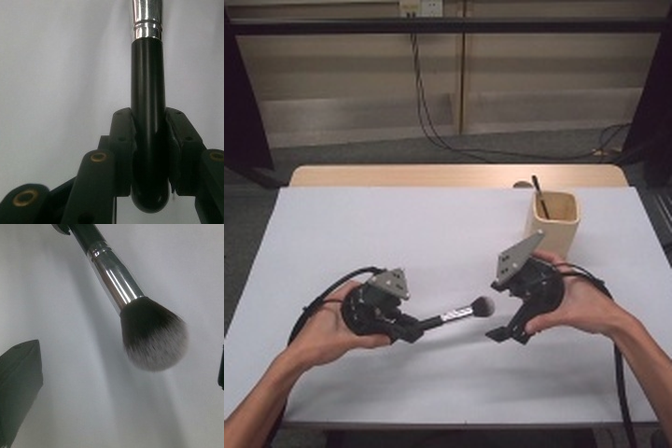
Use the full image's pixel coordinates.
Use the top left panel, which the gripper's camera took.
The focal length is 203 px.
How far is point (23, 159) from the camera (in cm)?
13.2
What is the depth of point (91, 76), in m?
0.159
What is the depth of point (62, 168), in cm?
13.3
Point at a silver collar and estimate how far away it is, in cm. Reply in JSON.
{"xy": [147, 20], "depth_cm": 9.4}
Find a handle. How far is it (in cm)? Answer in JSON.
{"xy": [147, 106], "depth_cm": 8.7}
